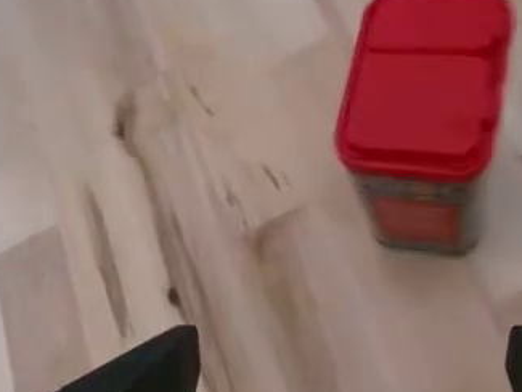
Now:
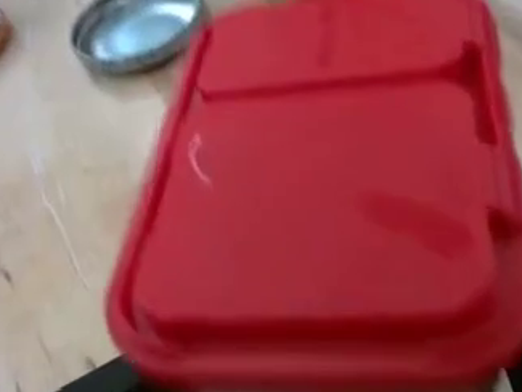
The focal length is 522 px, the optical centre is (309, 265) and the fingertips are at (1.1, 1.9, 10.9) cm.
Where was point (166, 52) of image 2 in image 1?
out of view
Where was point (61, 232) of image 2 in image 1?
[240, 85]
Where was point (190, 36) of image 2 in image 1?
out of view
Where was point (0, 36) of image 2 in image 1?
out of view
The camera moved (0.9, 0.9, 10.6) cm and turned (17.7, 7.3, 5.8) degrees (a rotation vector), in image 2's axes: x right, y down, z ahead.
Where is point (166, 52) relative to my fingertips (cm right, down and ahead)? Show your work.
In image 1: out of view, so can't triangulate
Depth: about 21.5 cm
Right of the camera = (x - centre x) * depth / focal length = (166 - 309) * 21.5 / 522 = -5.9 cm
Down from the camera = (y - centre y) * depth / focal length = (52 - 265) * 21.5 / 522 = -8.8 cm
From the fingertips = (right, down, depth) - fingertips = (-5.9, -8.8, 21.5) - (1.1, 1.9, 10.9) = (-7.0, -10.7, 10.6) cm
Is that point where the fingertips would close? no
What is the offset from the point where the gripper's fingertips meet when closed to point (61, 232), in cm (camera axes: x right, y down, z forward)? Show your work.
In image 1: (240, 85)
Lens distortion: small
Corrected for the turn = (240, 85) rotated by (-17.7, -7.3, -5.8) degrees = (167, 261)
Parallax in x = 167 - 61 = 106 px
Pixels from centre = 167 - 309 = -142 px
Depth = (focal length * move right - pixels from centre * move ahead) / parallax = (522 * 0.9 - (-142) * 10.6) / 106 = (469.8 - (-1505.2)) / 106 = 1975 / 106 = 18.6 cm
Right of the camera = (x - centre x) * depth / focal length = (61 - 309) * 18.6 / 522 = -8.8 cm
Down from the camera = (y - centre y) * depth / focal length = (232 - 265) * 18.6 / 522 = -1.2 cm
From the fingertips = (right, down, depth) - fingertips = (-8.8, -1.2, 18.6) - (1.1, 1.9, 10.9) = (-9.9, -3.1, 7.7) cm
Is that point where the fingertips would close? no
